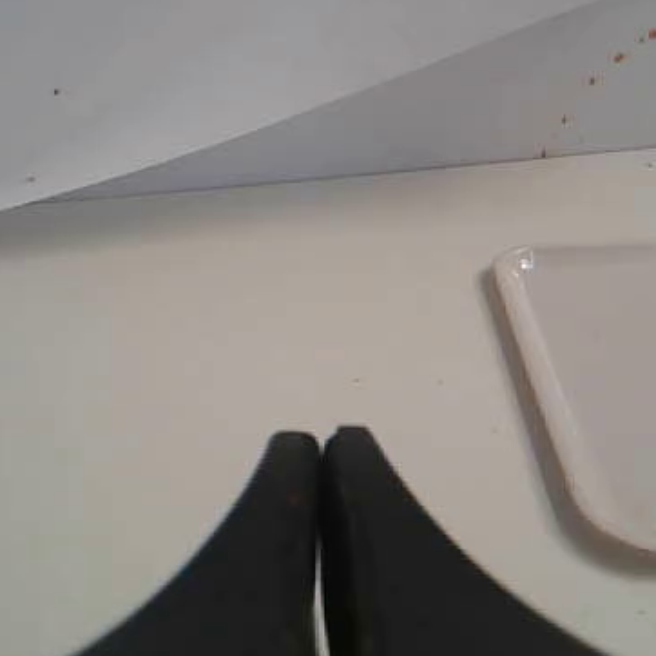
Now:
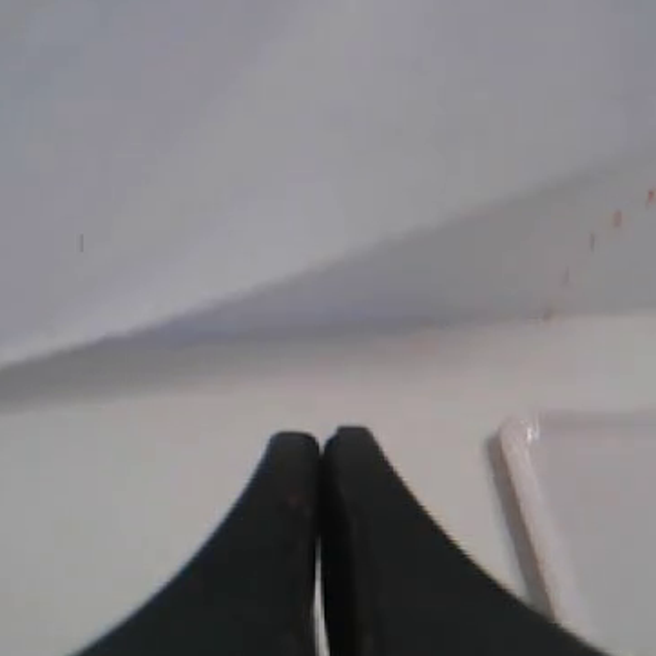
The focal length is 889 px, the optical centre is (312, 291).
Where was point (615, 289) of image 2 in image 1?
[615, 125]
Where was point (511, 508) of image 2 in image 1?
[505, 337]
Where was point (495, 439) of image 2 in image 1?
[489, 272]
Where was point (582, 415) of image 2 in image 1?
[578, 250]
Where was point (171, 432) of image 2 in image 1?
[163, 272]
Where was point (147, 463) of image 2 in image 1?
[140, 301]
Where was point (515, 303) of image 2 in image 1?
[512, 142]
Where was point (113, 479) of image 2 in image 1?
[106, 317]
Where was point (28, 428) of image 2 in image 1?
[17, 271]
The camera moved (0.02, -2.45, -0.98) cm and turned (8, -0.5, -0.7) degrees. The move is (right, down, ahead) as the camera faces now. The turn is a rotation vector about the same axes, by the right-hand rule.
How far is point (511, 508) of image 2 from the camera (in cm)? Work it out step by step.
Same point in image 1: (505, 337)
Lens distortion: small
Corrected for the turn = (505, 337) rotated by (-8, 0.5, 0.7) degrees = (515, 466)
Shift in y = 466 - 508 = -42 px
Pixels from centre = 466 - 291 = 175 px
Depth = (focal length * move down - pixels from centre * move ahead) / shift = (889 * (-2.45) - 175 * (-0.98)) / (-42) = (-2178.05 - (-171.5)) / (-42) = -2006.55 / (-42) = 47.8 cm
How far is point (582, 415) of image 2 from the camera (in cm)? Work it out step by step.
Same point in image 1: (578, 250)
Lens distortion: small
Corrected for the turn = (578, 250) rotated by (-8, 0.5, 0.7) degrees = (587, 378)
Shift in y = 378 - 415 = -37 px
Pixels from centre = 378 - 291 = 87 px
Depth = (focal length * move down - pixels from centre * move ahead) / shift = (889 * (-2.45) - 87 * (-0.98)) / (-37) = (-2178.05 - (-85.26)) / (-37) = -2092.79 / (-37) = 56.6 cm
